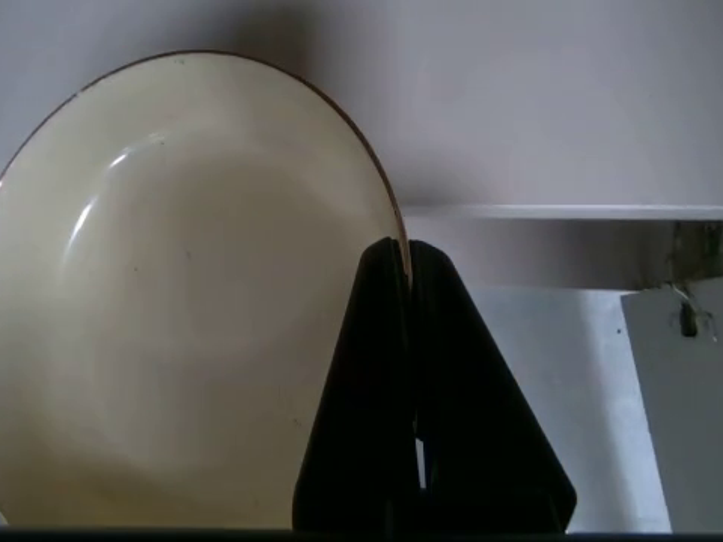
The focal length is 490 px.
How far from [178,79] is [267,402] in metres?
0.10

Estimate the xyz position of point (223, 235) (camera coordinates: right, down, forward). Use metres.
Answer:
(-0.044, -0.011, 0.157)

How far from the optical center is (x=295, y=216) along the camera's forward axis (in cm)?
15.2

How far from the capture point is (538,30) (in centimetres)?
19.0

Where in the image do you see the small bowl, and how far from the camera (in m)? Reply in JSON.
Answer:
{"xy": [173, 286], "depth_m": 0.159}

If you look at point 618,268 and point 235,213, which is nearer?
point 235,213

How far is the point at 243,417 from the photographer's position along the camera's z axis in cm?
15.0

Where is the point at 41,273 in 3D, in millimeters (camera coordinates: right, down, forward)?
(-102, 1, 158)

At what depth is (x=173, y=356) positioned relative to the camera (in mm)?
157

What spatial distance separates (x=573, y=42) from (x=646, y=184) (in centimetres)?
6.2

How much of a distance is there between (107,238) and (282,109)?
73 mm

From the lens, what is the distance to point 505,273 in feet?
1.49

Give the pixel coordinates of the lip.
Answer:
[407,271]

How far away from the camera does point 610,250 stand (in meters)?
0.44

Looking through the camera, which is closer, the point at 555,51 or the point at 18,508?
the point at 18,508

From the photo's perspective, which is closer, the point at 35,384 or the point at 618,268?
the point at 35,384

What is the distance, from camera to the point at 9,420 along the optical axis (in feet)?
0.48

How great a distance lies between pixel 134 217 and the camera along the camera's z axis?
0.16 m

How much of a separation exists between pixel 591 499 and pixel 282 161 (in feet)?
1.84
